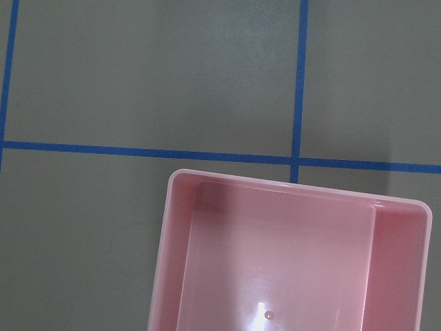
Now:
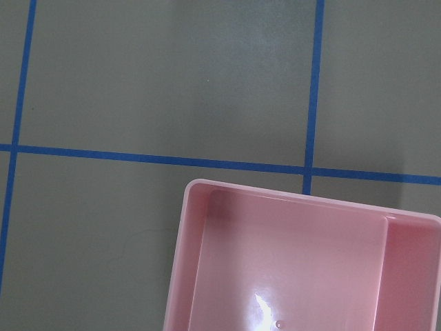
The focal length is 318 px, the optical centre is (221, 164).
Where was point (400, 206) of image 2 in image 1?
[387, 193]
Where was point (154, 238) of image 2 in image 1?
[142, 232]
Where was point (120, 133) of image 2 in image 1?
[107, 127]
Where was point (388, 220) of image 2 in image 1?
[376, 208]
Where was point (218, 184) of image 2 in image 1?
[202, 174]
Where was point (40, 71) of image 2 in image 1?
[24, 66]
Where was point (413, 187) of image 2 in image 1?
[401, 175]
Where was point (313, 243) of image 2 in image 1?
[302, 233]
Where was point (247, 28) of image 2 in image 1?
[232, 19]
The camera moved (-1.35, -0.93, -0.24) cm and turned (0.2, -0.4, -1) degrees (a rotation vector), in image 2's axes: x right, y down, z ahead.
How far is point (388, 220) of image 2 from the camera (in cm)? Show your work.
Same point in image 1: (376, 208)
Lens distortion: small
Without the rotation = (376, 208) rotated by (-0.2, 0.4, 1) degrees = (378, 212)
Disparity in x = 378 - 388 = -10 px
Pixels from centre = 378 - 221 = 157 px
Depth = (focal length × move right - pixels from centre × move ahead) / disparity = (318 × (-1.35) - 157 × (-0.24)) / (-10) = (-429.3 - (-37.68)) / (-10) = -391.62 / (-10) = 39.2 cm
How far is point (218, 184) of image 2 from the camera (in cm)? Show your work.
Same point in image 1: (202, 174)
Lens distortion: small
Without the rotation = (202, 174) rotated by (-0.2, 0.4, 1) degrees = (204, 175)
Disparity in x = 204 - 218 = -14 px
Pixels from centre = 204 - 221 = -17 px
Depth = (focal length × move right - pixels from centre × move ahead) / disparity = (318 × (-1.35) - (-17) × (-0.24)) / (-14) = (-429.3 - 4.08) / (-14) = -433.38 / (-14) = 31.0 cm
